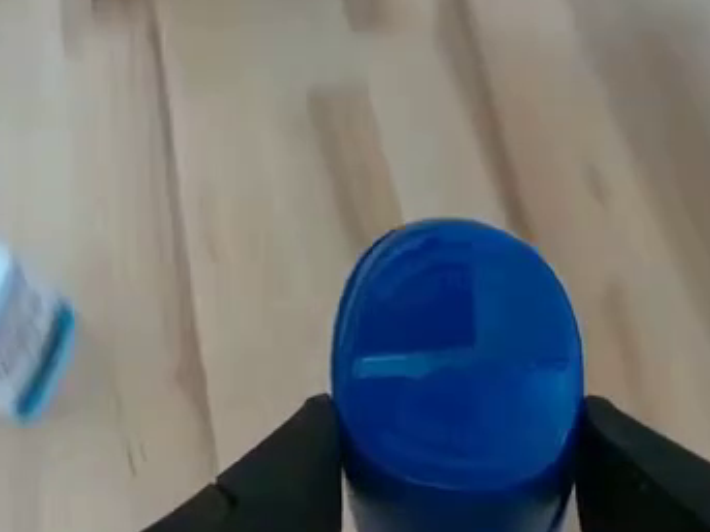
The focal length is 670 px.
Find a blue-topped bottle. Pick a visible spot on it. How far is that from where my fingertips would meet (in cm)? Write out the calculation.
Where the fingertips would meet: pixel (469, 423), depth ≈ 10.9 cm
Blue-topped bottle: pixel (456, 419), depth ≈ 8.9 cm
Ahead = object depth - fingertip depth = 8.9 - 10.9 = -2.0 cm
Right of the fingertips ≈ -0.4 cm
Down from the fingertips ≈ -0.4 cm
Distance = √(ahead² + right² + down²) = √((-2.0)² + (-0.4)² + (-0.4)²) = 2.1 cm
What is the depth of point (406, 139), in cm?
31.0
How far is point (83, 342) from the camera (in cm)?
26.8
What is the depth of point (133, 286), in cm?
27.8
